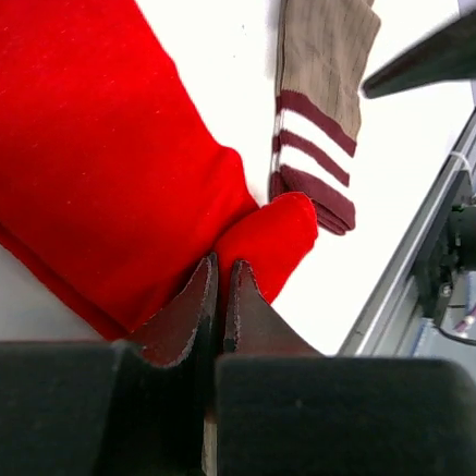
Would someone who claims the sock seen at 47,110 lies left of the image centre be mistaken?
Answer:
no
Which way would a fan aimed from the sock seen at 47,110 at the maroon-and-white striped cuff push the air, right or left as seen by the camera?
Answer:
right
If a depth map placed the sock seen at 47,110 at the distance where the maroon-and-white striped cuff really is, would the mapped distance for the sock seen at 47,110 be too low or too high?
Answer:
too high
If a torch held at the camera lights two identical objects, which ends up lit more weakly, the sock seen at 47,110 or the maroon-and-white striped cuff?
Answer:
the maroon-and-white striped cuff
